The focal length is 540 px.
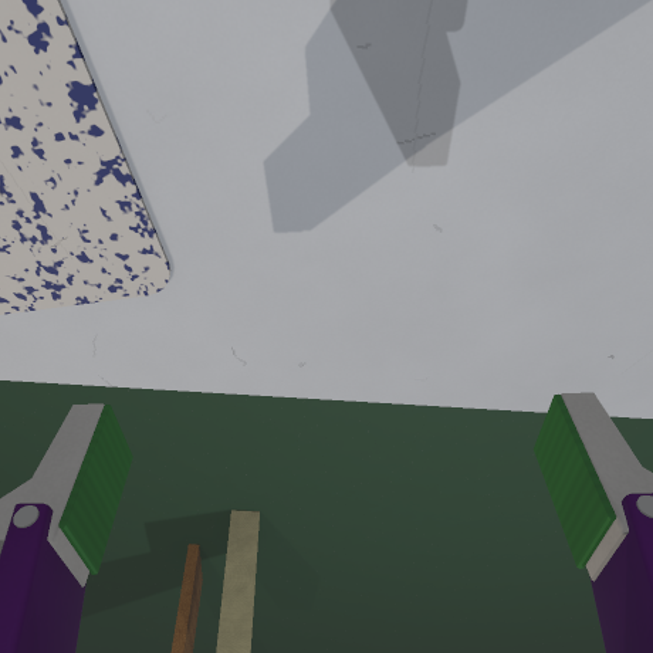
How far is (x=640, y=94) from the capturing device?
0.131 metres

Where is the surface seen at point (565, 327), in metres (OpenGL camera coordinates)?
(0.079, 0.000, -0.181)

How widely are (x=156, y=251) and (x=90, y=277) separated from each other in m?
0.024

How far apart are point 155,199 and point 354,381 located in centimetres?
9.4

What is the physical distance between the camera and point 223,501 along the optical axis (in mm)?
2034

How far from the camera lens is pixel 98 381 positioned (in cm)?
19.3

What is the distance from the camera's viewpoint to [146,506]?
6.704ft

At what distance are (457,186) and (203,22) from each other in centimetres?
7.3

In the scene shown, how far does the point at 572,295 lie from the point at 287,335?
0.092m

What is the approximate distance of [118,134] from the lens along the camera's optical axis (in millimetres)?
132

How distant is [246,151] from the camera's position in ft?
0.447

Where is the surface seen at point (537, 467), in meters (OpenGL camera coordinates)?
(0.746, -0.502, -1.921)

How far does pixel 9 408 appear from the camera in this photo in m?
1.626

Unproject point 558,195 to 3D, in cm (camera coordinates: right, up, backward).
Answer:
(6.2, 3.5, -14.8)

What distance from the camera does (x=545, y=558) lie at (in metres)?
2.431

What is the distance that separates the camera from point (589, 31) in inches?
4.77
